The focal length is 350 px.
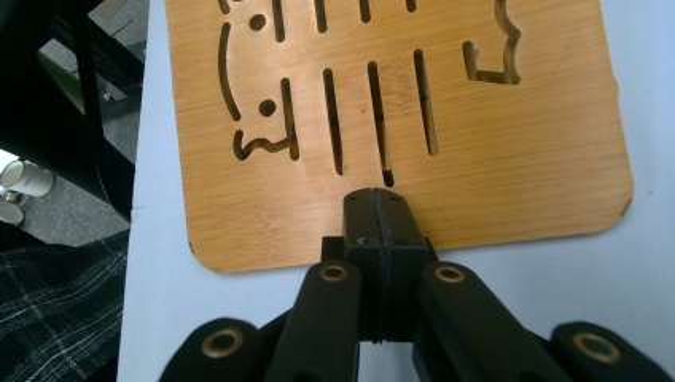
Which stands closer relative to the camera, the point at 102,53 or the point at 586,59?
the point at 586,59

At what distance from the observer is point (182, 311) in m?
0.124

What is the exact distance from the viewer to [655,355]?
0.088 m

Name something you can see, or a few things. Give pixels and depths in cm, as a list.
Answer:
- top bamboo mat (398, 120): 11.8 cm

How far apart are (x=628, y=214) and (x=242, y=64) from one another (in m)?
0.139

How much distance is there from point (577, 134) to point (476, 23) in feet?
0.173

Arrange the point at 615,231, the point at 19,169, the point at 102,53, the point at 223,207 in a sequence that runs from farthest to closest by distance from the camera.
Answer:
the point at 19,169, the point at 102,53, the point at 223,207, the point at 615,231

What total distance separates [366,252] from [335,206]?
0.145 feet

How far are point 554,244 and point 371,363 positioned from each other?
0.212 feet

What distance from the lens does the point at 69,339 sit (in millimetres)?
179

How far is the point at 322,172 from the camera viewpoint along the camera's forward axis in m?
0.118

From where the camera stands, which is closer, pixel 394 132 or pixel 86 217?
pixel 394 132

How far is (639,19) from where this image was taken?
120 mm

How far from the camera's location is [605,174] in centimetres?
10.0

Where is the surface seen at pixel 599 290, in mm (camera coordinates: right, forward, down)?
(73, 95, 28)

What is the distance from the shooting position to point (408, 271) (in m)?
0.072

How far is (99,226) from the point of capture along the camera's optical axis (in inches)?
42.02

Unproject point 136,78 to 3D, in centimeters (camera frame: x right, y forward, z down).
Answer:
(-66.8, 114.0, -37.2)
